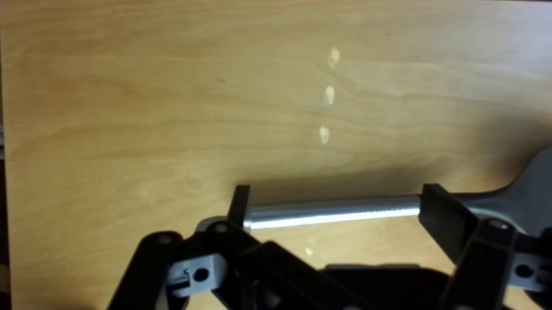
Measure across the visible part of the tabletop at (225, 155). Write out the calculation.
Actual size ~ 45.6 cm
Edges: (5, 155), (533, 155)
Apparent size = 533 - 5 = 528 px
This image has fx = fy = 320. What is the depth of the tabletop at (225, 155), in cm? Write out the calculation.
Depth = focal length * actual size / apparent size = 320 * 45.6 / 528 = 27.6 cm
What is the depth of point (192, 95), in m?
0.264
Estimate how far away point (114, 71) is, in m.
0.257
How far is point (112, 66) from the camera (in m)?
0.257
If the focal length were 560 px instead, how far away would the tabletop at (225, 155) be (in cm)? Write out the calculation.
Depth = focal length * actual size / apparent size = 560 * 45.6 / 528 = 48.4 cm
